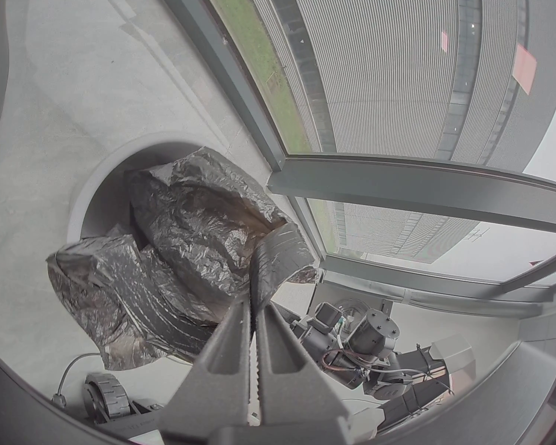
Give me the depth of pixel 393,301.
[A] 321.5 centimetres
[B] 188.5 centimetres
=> B
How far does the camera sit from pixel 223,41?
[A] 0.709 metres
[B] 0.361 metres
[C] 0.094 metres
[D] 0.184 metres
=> B
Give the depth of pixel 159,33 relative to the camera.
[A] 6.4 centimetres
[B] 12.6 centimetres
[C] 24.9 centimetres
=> C
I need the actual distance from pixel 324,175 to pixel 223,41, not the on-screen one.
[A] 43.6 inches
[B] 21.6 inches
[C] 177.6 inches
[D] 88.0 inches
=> B
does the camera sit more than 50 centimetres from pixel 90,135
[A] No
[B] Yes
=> A
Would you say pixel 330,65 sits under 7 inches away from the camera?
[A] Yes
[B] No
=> B
